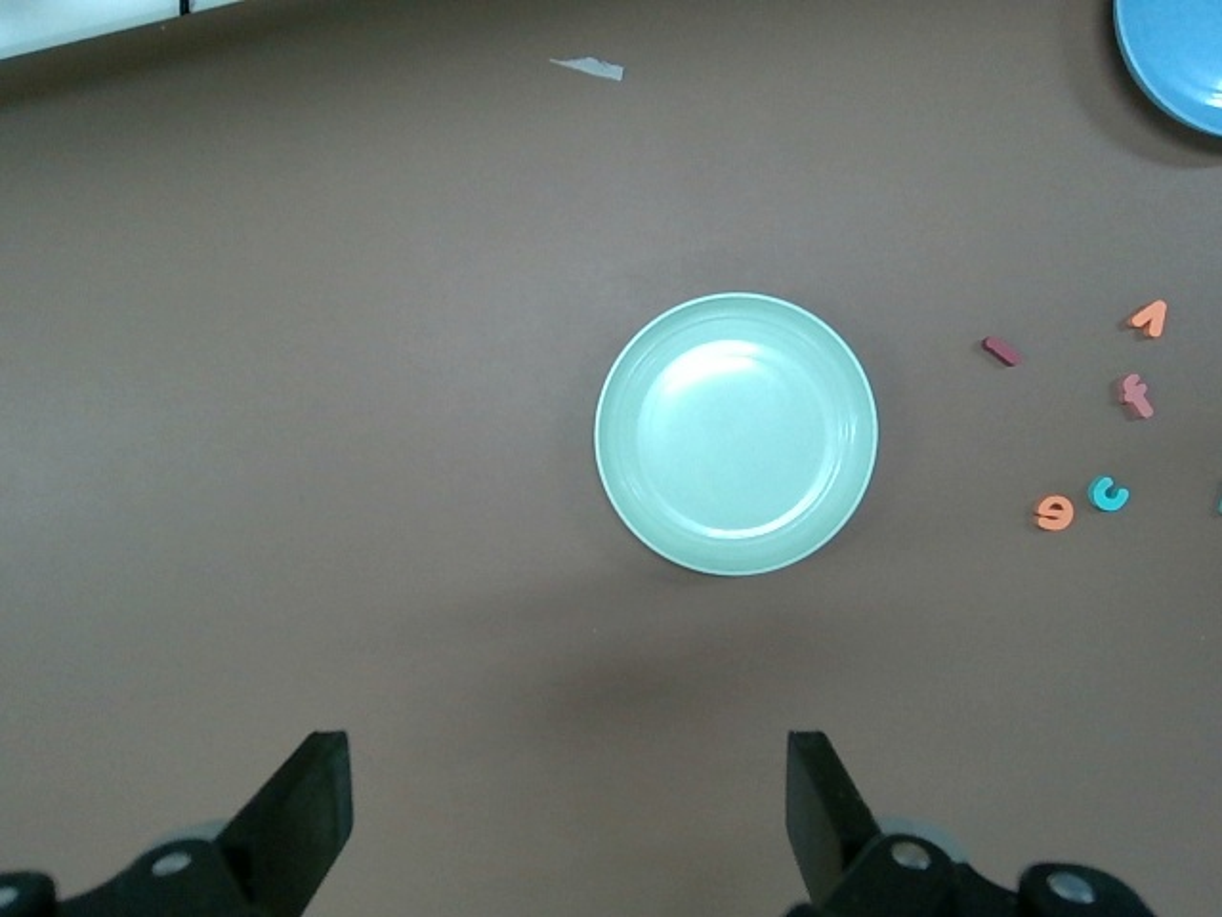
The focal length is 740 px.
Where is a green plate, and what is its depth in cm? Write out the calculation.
Pixel: (736, 425)
Edge pixels: (691, 568), (781, 300)
Apparent size = √((781 − 691)² + (568 − 300)²) = 283 px
Physical size ≈ 19.8 cm
Depth = focal length × physical size ÷ apparent size = 740 × 19.8 ÷ 283 = 51.8 cm
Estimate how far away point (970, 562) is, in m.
0.541
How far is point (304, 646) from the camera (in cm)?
56.1
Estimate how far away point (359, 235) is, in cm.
54.0
